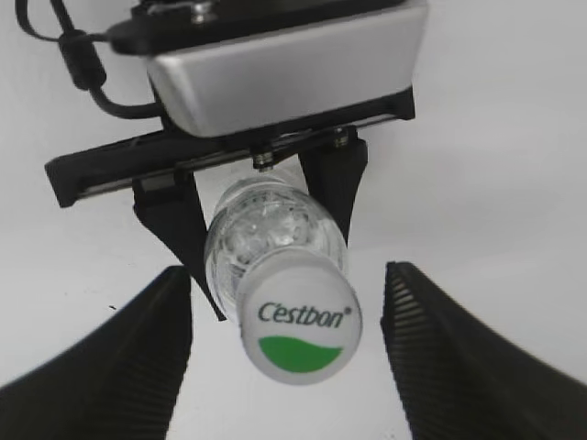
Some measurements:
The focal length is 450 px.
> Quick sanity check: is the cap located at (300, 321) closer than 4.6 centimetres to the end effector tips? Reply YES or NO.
YES
